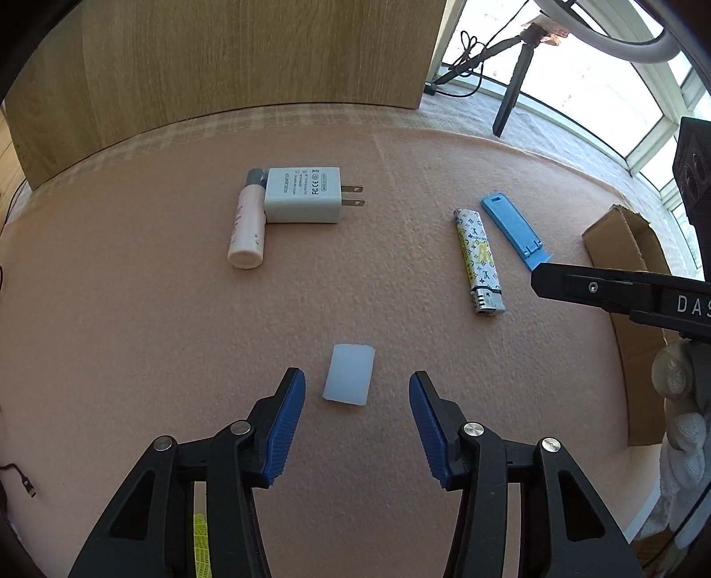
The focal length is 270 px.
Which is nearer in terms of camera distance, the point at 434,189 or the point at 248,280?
the point at 248,280

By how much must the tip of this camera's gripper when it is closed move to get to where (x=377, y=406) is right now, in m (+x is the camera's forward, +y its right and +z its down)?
(0.006, 0.011, 0.019)

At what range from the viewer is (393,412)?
0.136 metres

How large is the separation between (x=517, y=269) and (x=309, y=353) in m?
0.167

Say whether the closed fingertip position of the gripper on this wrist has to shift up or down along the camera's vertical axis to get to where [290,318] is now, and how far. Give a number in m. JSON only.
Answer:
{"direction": "up", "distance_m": 0.027}

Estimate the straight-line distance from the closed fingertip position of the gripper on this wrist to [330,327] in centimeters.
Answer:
3.1

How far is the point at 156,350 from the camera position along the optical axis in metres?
0.125

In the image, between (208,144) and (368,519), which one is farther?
(208,144)

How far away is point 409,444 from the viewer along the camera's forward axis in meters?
0.131

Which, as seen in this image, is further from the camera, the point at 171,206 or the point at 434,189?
the point at 434,189

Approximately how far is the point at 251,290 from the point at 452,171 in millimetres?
197

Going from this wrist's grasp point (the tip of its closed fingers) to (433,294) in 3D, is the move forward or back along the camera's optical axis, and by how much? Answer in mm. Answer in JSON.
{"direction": "forward", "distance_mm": 35}

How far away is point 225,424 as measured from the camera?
119 millimetres

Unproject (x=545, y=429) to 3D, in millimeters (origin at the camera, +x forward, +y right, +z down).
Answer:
(144, 133, 89)

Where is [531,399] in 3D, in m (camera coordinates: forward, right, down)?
(0.151, 0.119, 0.065)

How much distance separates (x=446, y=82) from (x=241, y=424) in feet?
1.516

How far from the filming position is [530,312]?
0.576 ft

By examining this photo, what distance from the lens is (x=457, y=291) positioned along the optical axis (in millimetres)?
170

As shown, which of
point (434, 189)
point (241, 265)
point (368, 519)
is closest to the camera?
point (368, 519)

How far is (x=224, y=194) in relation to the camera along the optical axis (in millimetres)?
169

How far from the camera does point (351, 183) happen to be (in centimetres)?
18.9

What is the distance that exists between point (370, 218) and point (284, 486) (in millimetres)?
170

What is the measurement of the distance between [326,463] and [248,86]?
1.050 feet

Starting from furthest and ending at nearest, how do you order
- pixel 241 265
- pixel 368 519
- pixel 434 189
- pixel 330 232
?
pixel 434 189, pixel 330 232, pixel 241 265, pixel 368 519

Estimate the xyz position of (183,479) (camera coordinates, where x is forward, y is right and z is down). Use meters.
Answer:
(0.057, -0.052, 0.053)

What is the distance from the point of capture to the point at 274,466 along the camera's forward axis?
0.222 ft

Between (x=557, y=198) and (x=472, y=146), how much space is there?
0.124 meters
